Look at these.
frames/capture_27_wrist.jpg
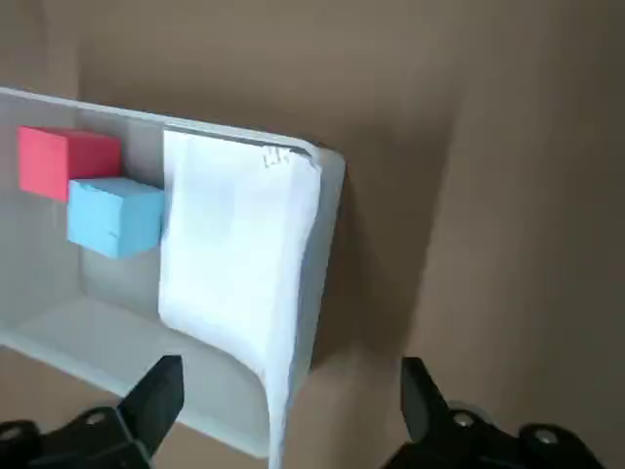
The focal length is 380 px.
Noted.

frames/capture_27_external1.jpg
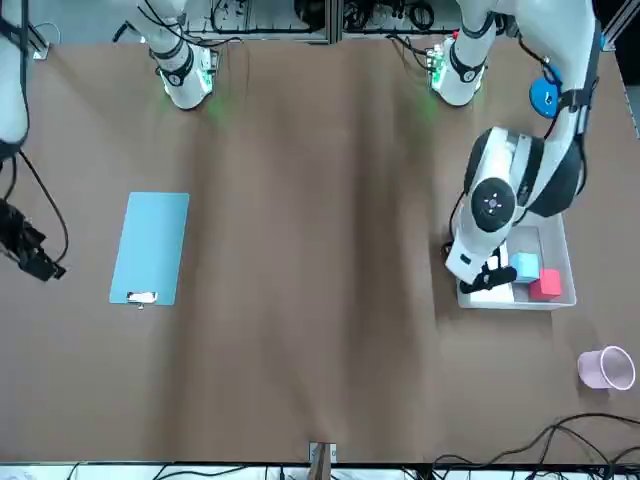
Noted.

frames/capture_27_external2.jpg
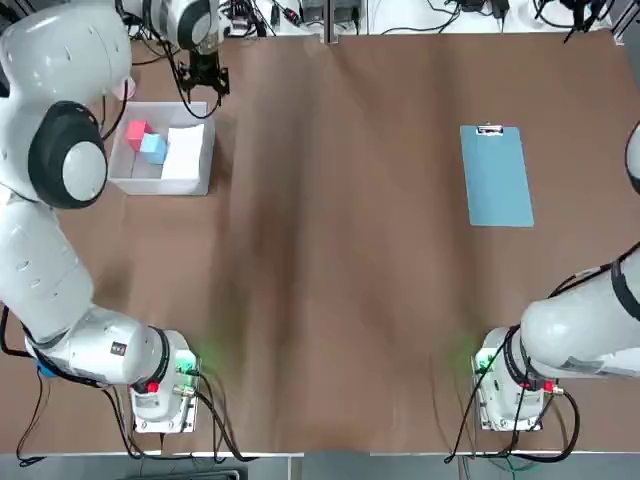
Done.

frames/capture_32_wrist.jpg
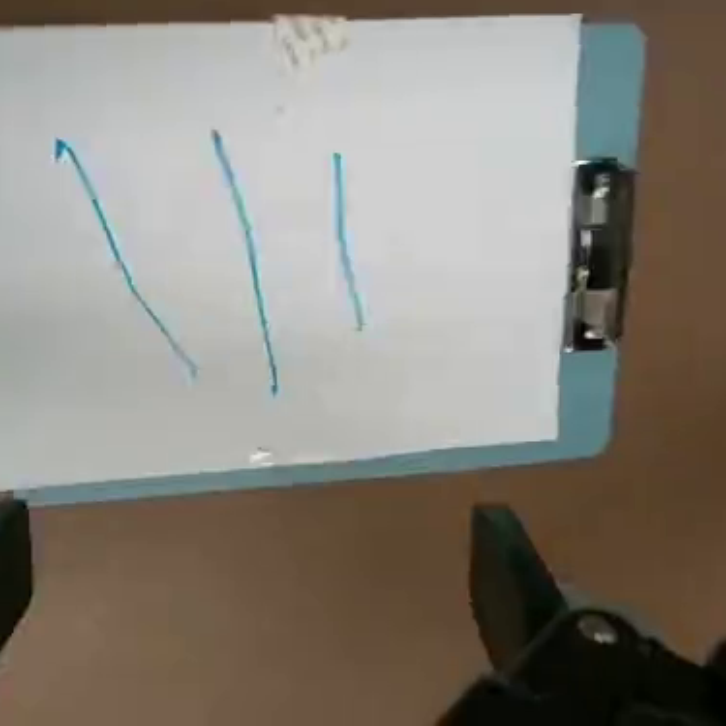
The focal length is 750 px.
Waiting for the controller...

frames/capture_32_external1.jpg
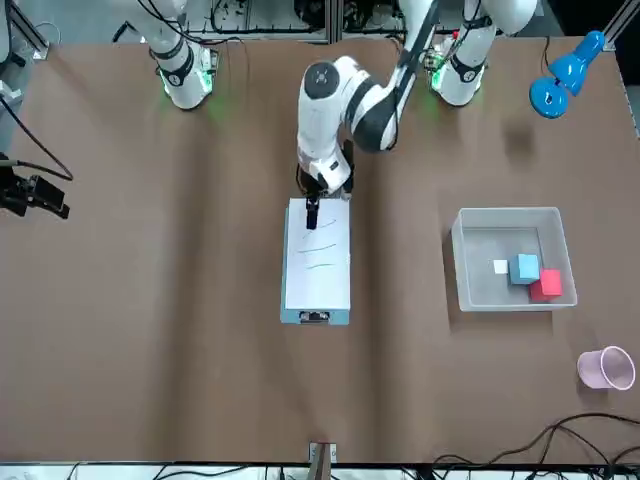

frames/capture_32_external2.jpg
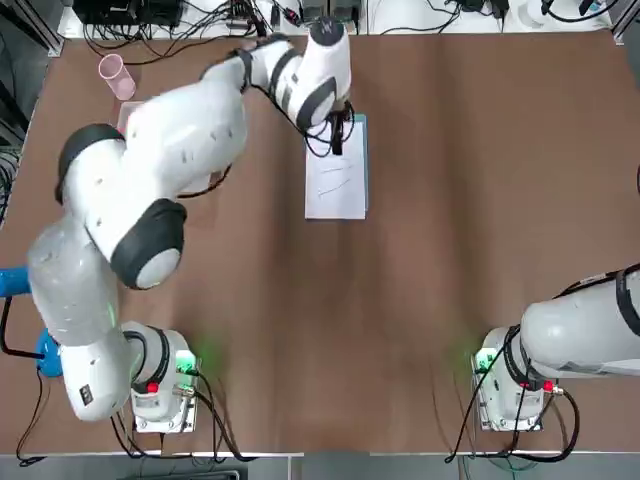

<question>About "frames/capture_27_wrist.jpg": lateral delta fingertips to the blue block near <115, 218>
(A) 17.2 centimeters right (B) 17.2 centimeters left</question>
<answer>(B) 17.2 centimeters left</answer>
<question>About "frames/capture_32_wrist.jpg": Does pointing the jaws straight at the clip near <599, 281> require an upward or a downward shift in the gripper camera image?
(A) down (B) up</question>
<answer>(B) up</answer>
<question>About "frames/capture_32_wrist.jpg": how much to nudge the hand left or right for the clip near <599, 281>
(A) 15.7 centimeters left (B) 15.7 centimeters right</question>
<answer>(B) 15.7 centimeters right</answer>
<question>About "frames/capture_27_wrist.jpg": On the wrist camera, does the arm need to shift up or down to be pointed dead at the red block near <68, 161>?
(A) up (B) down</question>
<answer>(A) up</answer>
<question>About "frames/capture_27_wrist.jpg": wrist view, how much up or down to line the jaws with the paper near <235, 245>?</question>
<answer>1.8 centimeters up</answer>
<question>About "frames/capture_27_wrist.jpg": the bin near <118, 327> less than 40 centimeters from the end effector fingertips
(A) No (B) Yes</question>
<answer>(B) Yes</answer>
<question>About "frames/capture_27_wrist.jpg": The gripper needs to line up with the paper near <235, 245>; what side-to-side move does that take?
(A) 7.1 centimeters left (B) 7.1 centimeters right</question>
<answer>(A) 7.1 centimeters left</answer>
